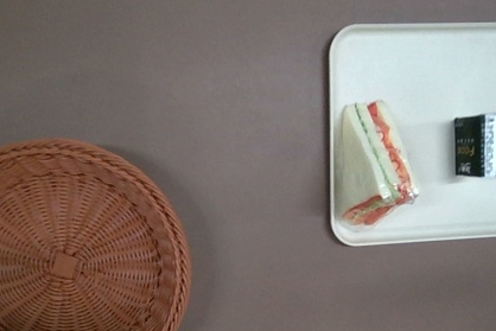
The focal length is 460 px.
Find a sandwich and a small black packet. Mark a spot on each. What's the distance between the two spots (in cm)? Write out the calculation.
Sandwich: at (376, 176), depth ≈ 49.0 cm
Small black packet: at (477, 132), depth ≈ 53.6 cm
Offset across the image ≈ 14.6 cm
Depth offset = 53.6 − 49.0 = 4.6 cm
Total distance = √(offset across the image² + depth offset²) = √(14.6² + 4.6²) = 15.3 cm
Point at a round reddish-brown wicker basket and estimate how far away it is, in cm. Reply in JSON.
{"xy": [55, 261], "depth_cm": 54.7}
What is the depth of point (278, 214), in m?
0.578
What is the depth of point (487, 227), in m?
0.608
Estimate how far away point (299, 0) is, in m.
0.536
